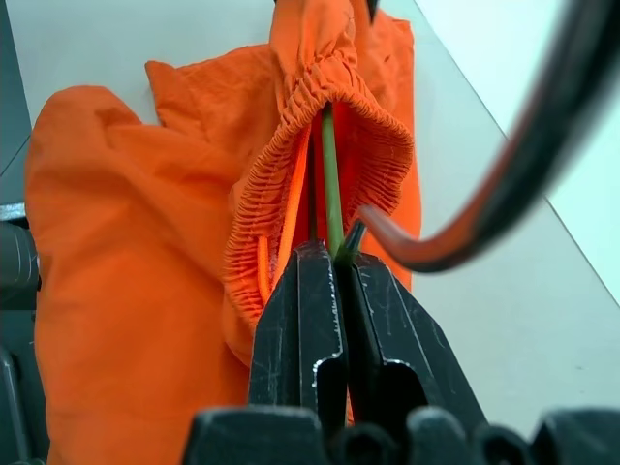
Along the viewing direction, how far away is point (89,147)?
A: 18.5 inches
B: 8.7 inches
B: 8.7 inches
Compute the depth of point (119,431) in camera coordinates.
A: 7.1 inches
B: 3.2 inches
A: 7.1 inches
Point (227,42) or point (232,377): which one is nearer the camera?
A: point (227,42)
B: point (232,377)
B: point (232,377)
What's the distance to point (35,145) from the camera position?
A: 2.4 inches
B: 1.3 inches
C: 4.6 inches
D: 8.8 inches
D: 8.8 inches
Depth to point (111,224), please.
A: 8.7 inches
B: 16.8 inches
A: 8.7 inches
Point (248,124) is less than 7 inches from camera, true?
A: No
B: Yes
A: No
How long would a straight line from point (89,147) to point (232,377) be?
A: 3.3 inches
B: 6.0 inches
B: 6.0 inches
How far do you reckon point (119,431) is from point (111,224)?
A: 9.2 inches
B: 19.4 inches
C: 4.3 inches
C: 4.3 inches
